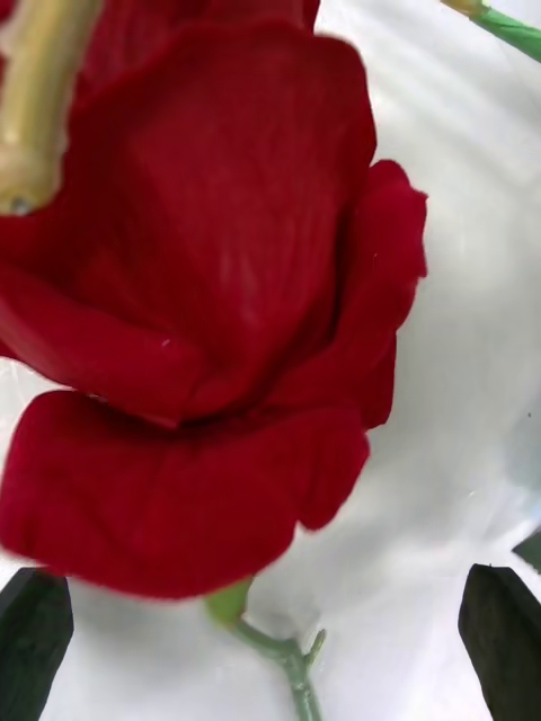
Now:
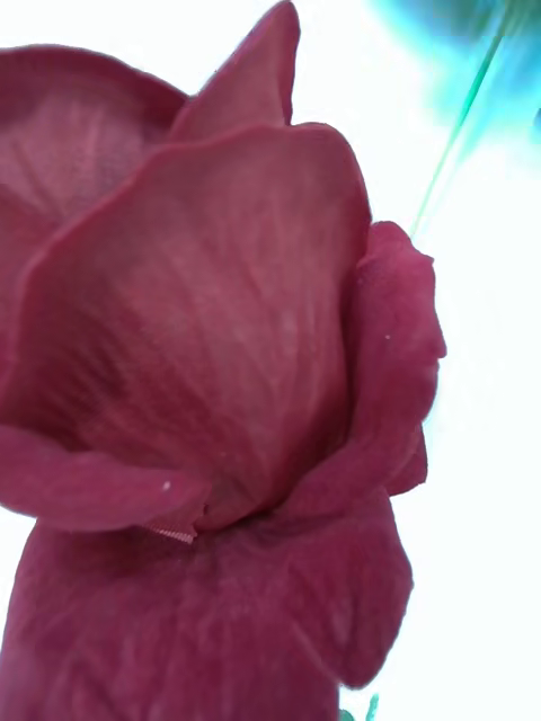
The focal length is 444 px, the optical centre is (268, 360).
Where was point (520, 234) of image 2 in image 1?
out of view
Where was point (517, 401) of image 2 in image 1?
[456, 272]
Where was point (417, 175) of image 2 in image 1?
out of view
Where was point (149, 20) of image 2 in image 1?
out of view
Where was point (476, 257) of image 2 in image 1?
out of view
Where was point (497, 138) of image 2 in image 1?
out of view
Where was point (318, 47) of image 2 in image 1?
out of view
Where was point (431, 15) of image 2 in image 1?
out of view
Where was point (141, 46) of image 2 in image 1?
out of view
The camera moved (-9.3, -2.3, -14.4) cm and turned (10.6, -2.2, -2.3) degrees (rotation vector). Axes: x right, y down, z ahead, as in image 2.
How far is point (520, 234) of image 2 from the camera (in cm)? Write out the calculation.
Same point in image 1: out of view, so can't triangulate
Depth ≈ 26.1 cm
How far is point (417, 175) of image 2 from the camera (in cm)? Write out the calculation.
Same point in image 1: out of view, so can't triangulate
Depth ≈ 25.8 cm
